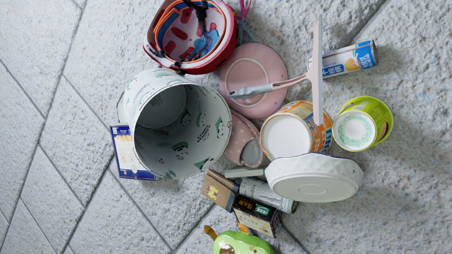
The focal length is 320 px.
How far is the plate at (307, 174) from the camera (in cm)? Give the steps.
Opposite edges: (264, 174), (363, 174)
Real span ≈ 21.2 cm
Span in pixels = 363 - 264 = 99 px
Depth = focal length * real span / span in pixels = 320 * 21.2 / 99 = 68.5 cm
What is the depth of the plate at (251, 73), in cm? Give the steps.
Opposite edges: (253, 42), (253, 118)
Real span ≈ 19.1 cm
Span in pixels = 118 - 42 = 76 px
Depth = focal length * real span / span in pixels = 320 * 19.1 / 76 = 80.4 cm
